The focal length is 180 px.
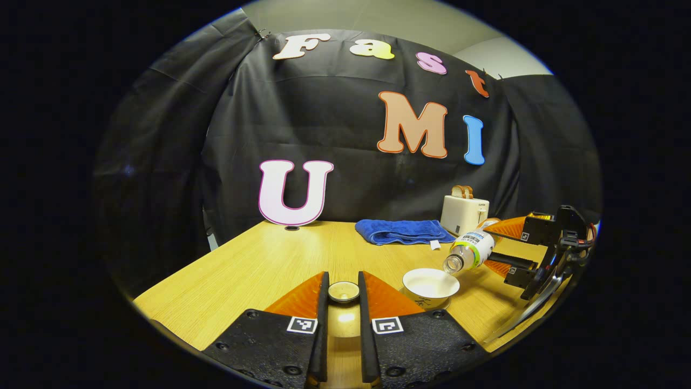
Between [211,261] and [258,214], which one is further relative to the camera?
[258,214]

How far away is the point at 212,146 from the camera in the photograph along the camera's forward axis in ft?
1.691

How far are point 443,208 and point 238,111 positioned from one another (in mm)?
1023

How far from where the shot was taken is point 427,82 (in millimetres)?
597

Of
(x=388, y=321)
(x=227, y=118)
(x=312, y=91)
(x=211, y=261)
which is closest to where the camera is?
(x=388, y=321)

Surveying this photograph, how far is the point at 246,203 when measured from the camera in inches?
25.12

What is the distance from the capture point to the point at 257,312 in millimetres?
64

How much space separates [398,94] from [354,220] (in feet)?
2.227

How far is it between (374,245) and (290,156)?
1.650 feet

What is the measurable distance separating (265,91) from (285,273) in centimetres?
79.9

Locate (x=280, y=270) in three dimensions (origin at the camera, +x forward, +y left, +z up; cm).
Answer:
(30.2, 12.7, -16.1)

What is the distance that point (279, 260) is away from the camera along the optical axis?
0.351 meters

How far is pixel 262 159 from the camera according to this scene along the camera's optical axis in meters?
0.645

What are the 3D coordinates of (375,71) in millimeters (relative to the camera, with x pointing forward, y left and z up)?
(586, -145, 685)

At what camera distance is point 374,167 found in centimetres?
69.2

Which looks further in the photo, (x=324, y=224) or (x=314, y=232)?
(x=324, y=224)

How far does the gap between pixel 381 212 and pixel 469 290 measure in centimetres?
54.8

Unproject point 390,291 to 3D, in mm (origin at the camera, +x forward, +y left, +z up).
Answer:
(109, -34, -78)

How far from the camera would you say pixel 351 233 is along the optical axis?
60.0 cm

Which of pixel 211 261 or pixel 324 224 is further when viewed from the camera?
pixel 324 224

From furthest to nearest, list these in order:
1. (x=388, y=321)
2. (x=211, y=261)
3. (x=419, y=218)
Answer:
(x=419, y=218) > (x=211, y=261) > (x=388, y=321)

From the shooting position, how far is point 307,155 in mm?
670

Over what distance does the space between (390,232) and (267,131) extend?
65.0 cm
